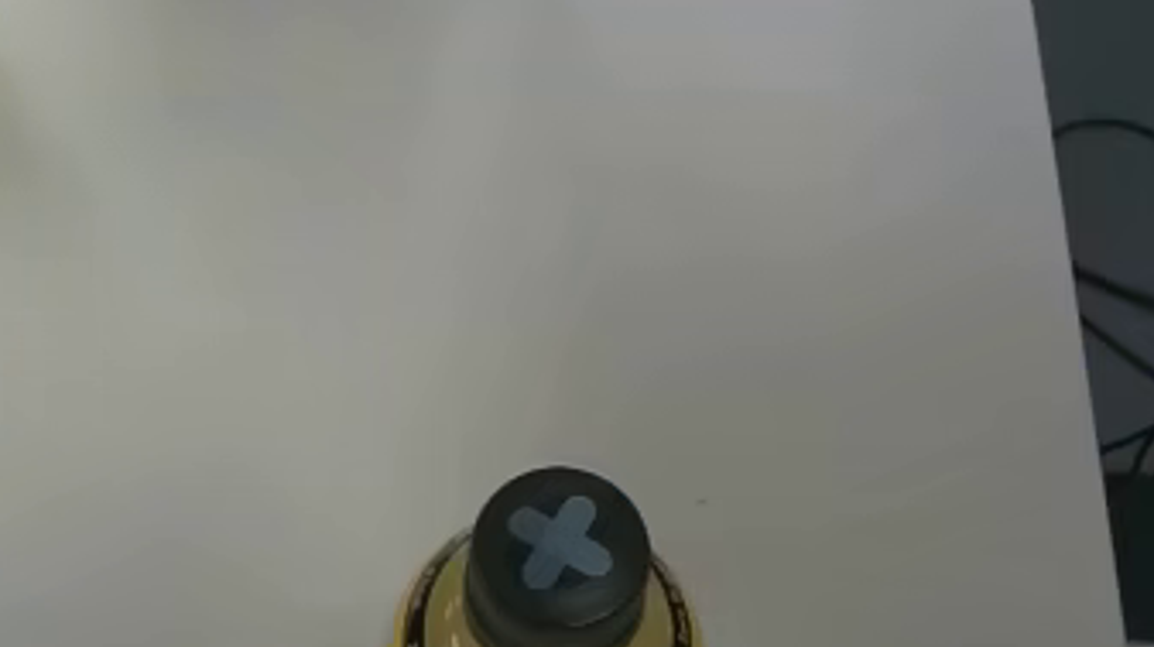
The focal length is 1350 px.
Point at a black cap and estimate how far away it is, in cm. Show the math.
Pixel: (542, 573)
Edges: (467, 571), (648, 571)
Size in pixels = 648 - 467 = 181 px
Actual size: about 2.9 cm
Distance from the camera = focal length * actual size / size in pixels = 1350 * 2.9 / 181 = 21.6 cm
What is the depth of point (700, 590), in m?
0.436
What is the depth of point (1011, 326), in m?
0.490
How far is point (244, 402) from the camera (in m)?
0.463
